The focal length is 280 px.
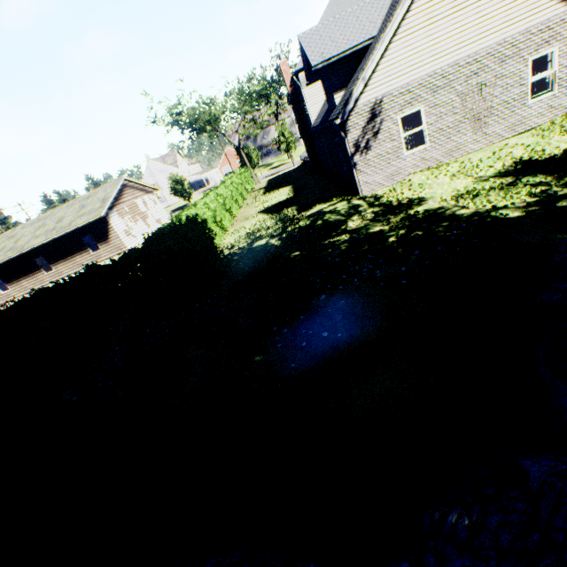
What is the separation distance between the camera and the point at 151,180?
2790 inches

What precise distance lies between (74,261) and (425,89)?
2784 cm

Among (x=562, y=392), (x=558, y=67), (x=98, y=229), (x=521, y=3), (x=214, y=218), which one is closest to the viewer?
(x=562, y=392)

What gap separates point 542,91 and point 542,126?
149 centimetres

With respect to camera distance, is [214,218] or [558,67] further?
[214,218]

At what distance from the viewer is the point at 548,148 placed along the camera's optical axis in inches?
376

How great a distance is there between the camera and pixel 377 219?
10031 millimetres

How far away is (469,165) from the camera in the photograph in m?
10.6

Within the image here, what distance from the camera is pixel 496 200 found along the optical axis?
786 cm

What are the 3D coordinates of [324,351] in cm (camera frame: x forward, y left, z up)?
(542, -79, -130)

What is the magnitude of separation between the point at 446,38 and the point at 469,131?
349 centimetres

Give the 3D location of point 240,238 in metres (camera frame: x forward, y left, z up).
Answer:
(15.27, 2.31, 2.41)

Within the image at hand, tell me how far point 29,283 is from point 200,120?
26.2 metres

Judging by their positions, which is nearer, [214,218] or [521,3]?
[521,3]

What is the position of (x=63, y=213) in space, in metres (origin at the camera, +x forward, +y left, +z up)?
(25.33, 19.67, 6.21)

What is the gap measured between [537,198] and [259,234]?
10.7 meters

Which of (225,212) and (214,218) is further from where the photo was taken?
(225,212)

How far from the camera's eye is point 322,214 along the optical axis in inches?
473

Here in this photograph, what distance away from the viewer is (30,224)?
2706 cm

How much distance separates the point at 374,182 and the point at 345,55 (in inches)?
197

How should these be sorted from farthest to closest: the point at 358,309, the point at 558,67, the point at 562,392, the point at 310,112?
1. the point at 310,112
2. the point at 558,67
3. the point at 358,309
4. the point at 562,392

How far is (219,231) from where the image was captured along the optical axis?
1664 cm

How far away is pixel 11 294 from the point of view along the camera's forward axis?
2595cm
